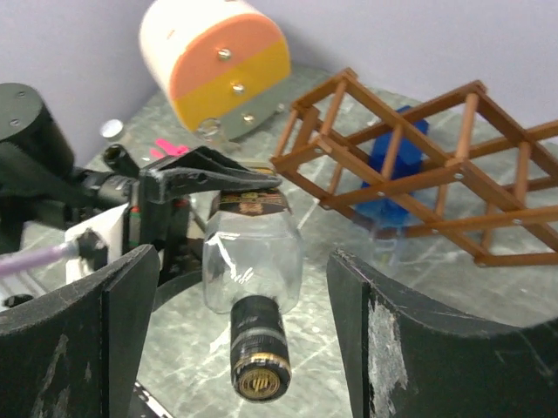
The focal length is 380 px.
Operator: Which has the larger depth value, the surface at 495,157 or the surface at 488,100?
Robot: The surface at 495,157.
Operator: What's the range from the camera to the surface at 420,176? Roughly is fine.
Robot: Close to 44 cm.
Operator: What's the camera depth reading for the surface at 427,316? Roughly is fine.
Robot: Maybe 8 cm.
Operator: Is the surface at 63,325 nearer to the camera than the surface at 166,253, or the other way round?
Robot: That's the surface at 63,325.
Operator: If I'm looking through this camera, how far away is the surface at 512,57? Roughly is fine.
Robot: Depth: 59 cm.
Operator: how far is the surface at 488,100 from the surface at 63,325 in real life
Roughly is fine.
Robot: ~50 cm
